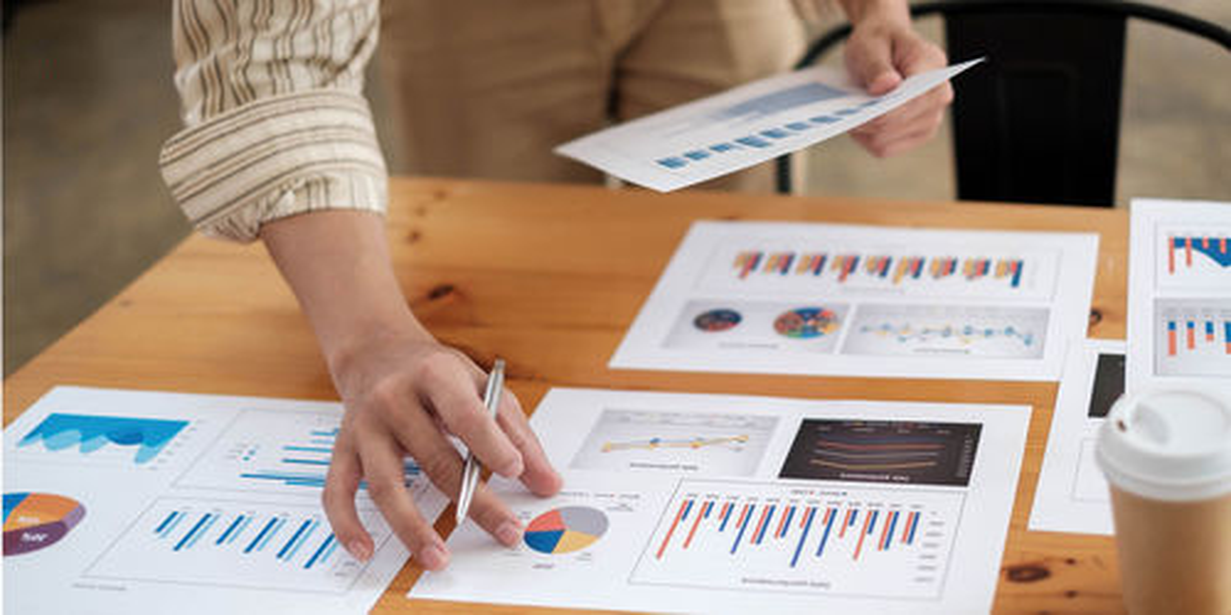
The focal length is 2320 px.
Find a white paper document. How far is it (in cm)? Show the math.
Location: (867, 301)
Edges: (641, 311), (1089, 296)
Size in the image = √((1089 - 641)² + (311 - 296)²) = 448 px
Real size ≈ 28.4 cm
Depth = focal length · real size / size in the image = 2320 · 28.4 / 448 = 147.1 cm
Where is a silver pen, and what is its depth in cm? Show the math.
Location: (471, 456)
Edges: (459, 522), (501, 360)
Size in the image = √((501 - 459)² + (522 - 360)²) = 167 px
Real size ≈ 9.5 cm
Depth = focal length · real size / size in the image = 2320 · 9.5 / 167 = 132.0 cm
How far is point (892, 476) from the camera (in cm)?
127.6
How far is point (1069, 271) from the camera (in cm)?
147.8
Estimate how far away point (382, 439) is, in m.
1.311
